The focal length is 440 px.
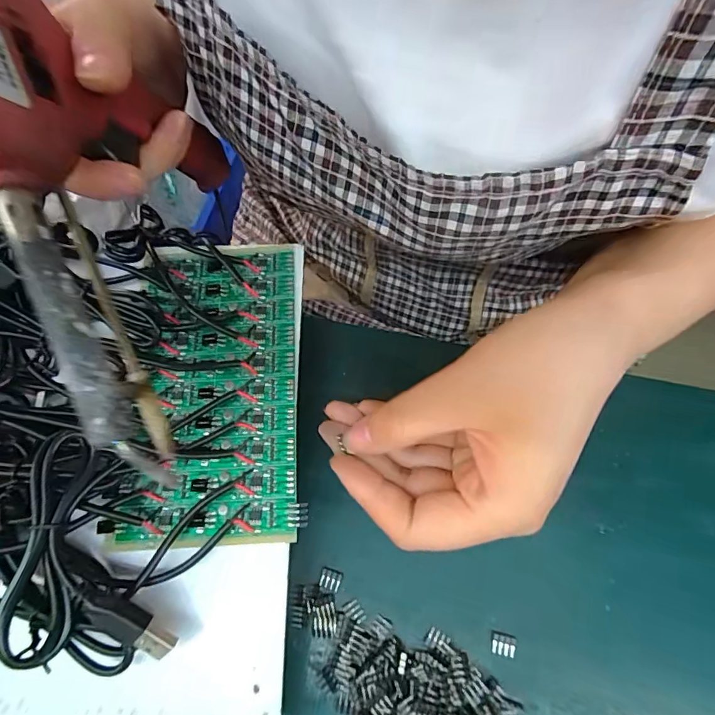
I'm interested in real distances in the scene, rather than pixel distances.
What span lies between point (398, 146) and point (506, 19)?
52mm

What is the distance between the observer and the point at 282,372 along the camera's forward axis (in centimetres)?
20.5

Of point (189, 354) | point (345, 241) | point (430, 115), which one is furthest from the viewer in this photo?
point (345, 241)

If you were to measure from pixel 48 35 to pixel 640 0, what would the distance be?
0.641 feet

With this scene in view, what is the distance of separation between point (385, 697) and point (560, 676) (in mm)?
76

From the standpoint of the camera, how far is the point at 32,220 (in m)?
0.133

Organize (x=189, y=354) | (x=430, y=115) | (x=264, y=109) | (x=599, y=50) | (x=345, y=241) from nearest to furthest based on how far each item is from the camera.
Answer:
(x=599, y=50) → (x=430, y=115) → (x=264, y=109) → (x=189, y=354) → (x=345, y=241)

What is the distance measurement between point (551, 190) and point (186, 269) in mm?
173

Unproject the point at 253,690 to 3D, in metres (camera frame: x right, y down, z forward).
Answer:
(-0.039, 0.123, 0.164)

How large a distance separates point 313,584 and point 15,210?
18.4 cm

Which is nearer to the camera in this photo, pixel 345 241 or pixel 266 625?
pixel 266 625

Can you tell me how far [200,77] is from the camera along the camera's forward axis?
21.5cm

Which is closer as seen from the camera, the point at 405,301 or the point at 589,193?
the point at 589,193

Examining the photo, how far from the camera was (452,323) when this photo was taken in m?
0.340

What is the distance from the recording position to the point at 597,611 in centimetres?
19.7

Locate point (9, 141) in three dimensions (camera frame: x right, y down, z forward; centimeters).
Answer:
(-10.1, -6.3, 12.8)

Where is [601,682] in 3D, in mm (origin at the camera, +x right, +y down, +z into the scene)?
(103, 138, 187)

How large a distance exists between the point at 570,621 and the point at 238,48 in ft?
0.919

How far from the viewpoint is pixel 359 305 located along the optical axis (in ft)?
1.235

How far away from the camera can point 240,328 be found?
0.706ft

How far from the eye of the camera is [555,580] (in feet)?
0.661

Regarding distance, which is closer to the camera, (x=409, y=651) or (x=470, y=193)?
(x=470, y=193)

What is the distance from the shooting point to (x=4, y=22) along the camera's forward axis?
143mm
